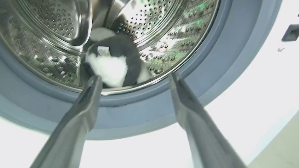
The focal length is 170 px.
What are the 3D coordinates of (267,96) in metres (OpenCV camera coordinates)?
(0.177, 0.019, 0.277)

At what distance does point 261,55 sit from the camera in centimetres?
23.1

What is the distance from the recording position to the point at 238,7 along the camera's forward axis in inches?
8.16

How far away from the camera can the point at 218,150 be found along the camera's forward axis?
6.7 centimetres

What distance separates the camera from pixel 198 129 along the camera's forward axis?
7.6 cm

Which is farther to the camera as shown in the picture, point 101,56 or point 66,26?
point 66,26

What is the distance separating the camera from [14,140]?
0.710 ft

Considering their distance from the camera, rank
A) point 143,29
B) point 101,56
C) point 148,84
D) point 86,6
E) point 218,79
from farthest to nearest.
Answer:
point 143,29
point 86,6
point 101,56
point 148,84
point 218,79

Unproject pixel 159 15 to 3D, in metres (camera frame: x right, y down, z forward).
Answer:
(0.029, -0.229, 0.556)

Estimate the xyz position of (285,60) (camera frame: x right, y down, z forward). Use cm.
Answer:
(18.5, -3.3, 24.6)

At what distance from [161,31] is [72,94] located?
391mm

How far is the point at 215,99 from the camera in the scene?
10.63 inches

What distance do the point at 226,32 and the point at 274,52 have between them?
6.6 cm

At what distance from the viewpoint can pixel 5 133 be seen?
0.672ft

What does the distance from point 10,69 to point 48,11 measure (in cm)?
32.9

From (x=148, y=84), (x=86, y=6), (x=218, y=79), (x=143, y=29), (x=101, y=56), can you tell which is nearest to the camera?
(x=218, y=79)

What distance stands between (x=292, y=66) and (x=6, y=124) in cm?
38.1

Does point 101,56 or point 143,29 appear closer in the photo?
point 101,56

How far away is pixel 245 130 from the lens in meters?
0.314

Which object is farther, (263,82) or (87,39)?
(87,39)

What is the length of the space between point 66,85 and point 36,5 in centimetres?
30.7

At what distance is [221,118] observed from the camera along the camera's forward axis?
11.92 inches

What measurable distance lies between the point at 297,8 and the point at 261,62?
0.241 ft
